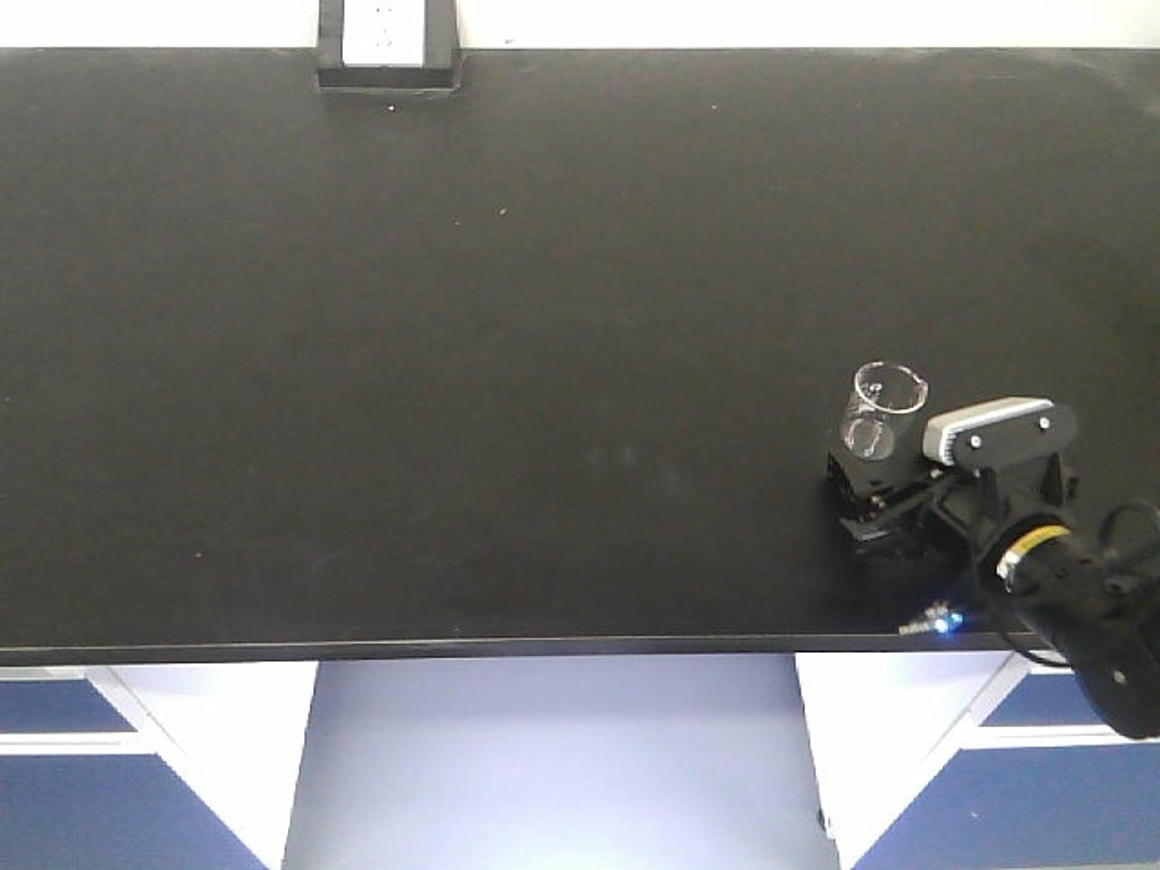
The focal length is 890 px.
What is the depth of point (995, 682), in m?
0.707
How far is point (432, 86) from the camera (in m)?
0.974
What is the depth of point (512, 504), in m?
0.630
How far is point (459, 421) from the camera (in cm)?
67.5
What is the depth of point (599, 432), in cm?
67.3
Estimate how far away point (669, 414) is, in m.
0.678
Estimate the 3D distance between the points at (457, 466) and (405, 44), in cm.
55.8
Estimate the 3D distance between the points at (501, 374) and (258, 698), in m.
0.550
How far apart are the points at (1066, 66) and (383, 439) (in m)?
0.924
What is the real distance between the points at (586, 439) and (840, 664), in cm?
60.7
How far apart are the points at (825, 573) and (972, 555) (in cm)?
10.2
